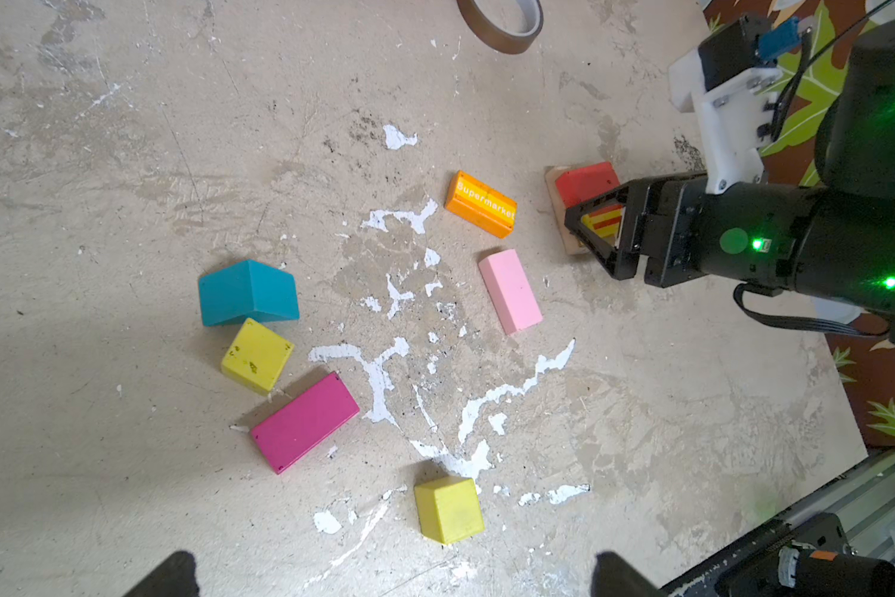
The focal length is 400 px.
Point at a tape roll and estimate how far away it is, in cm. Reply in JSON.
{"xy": [509, 42], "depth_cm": 38.7}
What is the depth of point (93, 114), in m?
0.246
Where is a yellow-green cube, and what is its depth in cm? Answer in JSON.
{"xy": [449, 514], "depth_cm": 24.3}
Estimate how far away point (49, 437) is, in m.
0.205
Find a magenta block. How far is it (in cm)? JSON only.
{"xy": [322, 409], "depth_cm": 24.4}
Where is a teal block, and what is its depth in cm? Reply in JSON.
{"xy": [250, 290], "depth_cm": 22.9}
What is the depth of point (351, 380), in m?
0.270
